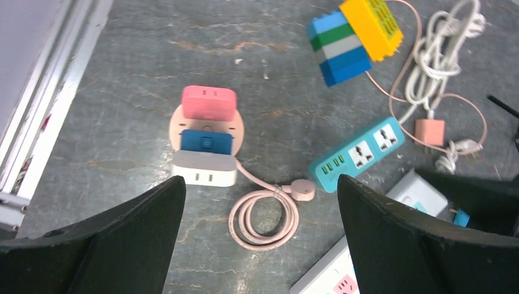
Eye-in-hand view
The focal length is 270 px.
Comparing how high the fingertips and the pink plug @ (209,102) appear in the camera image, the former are lower.
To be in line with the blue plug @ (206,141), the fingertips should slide 6 cm to the left.
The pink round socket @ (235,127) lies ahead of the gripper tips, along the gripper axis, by 18 cm.
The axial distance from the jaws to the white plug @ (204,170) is 6 cm.
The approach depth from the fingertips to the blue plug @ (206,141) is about 12 cm.
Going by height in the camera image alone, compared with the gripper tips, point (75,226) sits lower.
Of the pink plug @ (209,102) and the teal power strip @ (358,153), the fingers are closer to the pink plug.
